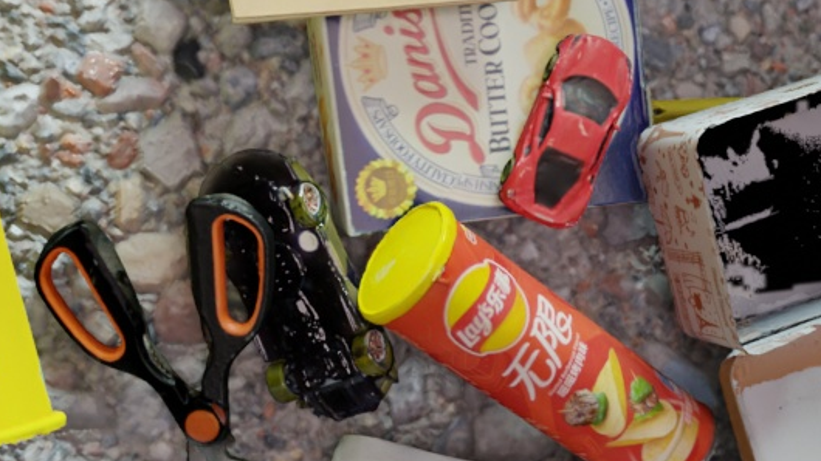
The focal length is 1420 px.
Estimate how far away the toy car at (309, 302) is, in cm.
77.1
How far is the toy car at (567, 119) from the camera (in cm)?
76.8
